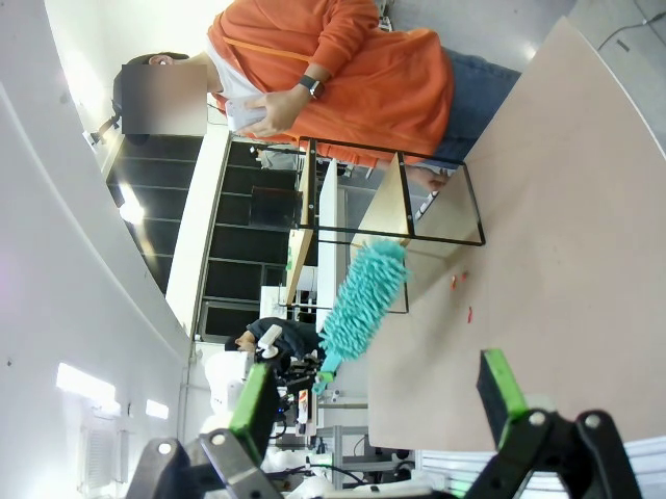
**Question:** Would you say the point at (118,330) or the point at (91,351) is farther from the camera?
**Answer:** the point at (118,330)

**Question:** What's the z-distance of the point at (110,394) from the camera?
**Answer:** ~2.64 m

**Question:** Looking at this photo, is the point at (594,133) or the point at (103,266) farther from where the picture was taken?
**Answer:** the point at (103,266)

